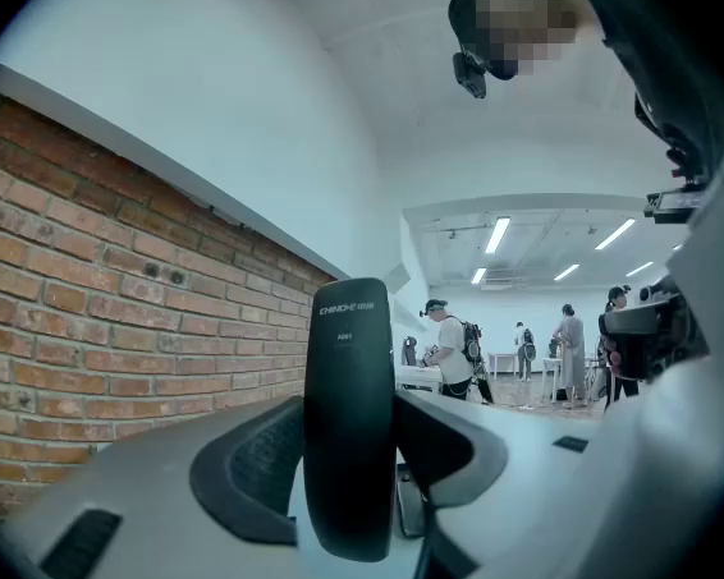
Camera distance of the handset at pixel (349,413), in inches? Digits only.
3.7
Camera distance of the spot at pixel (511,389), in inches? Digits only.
152.8
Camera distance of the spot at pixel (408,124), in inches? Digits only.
66.7
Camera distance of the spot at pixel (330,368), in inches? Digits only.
4.0
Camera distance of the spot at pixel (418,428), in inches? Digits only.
3.2
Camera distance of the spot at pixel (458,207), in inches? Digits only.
56.8
